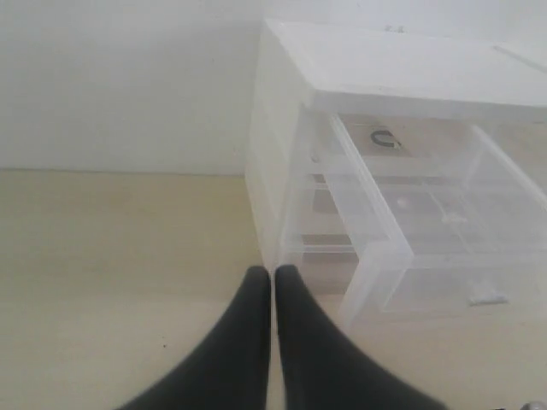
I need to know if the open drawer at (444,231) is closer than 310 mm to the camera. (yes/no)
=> no
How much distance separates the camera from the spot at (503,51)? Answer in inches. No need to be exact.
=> ~22 in
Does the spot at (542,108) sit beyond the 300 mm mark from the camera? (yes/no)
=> yes
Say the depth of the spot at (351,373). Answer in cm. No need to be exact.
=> ~7 cm
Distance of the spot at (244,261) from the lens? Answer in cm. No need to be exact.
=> ~49 cm
